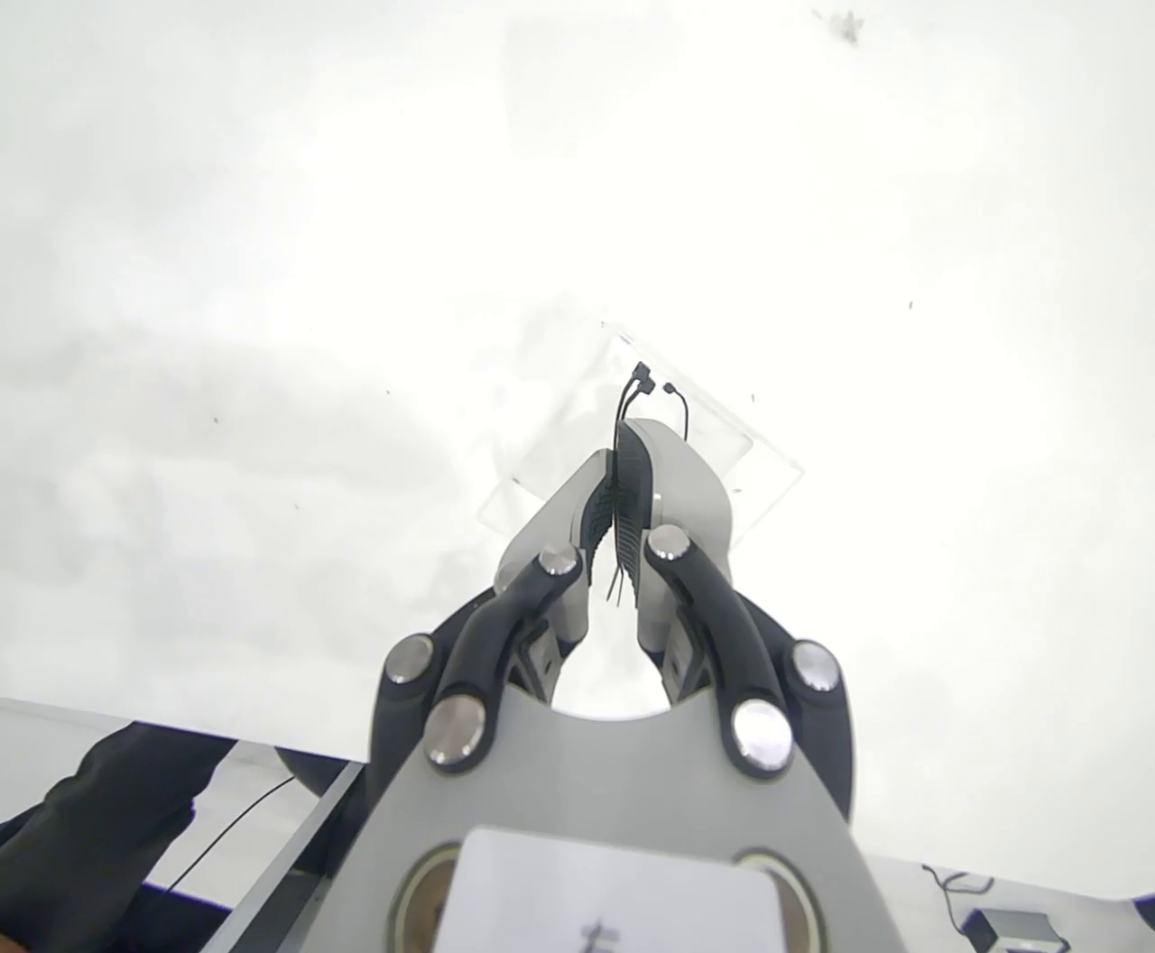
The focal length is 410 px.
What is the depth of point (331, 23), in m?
0.143
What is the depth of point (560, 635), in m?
0.082
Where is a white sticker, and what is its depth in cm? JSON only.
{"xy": [523, 892], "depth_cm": 4.4}
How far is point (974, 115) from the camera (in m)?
0.158
